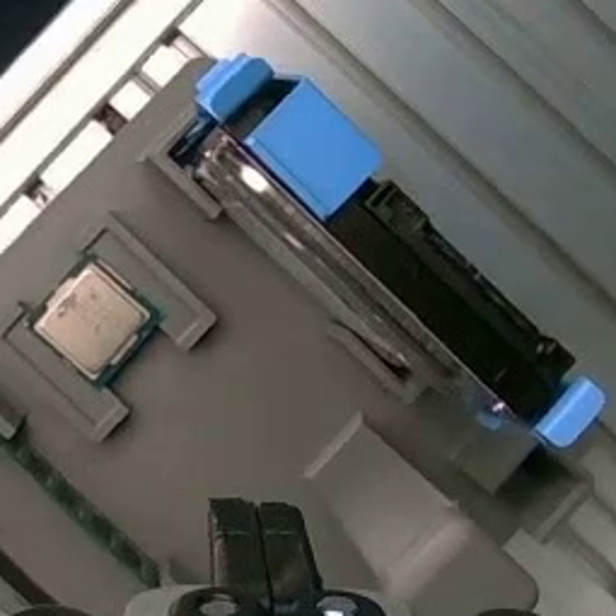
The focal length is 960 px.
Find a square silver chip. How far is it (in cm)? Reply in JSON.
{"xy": [95, 322], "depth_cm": 35.2}
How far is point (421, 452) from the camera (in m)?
0.367
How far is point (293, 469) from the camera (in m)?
0.365
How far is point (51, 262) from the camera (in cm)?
36.3
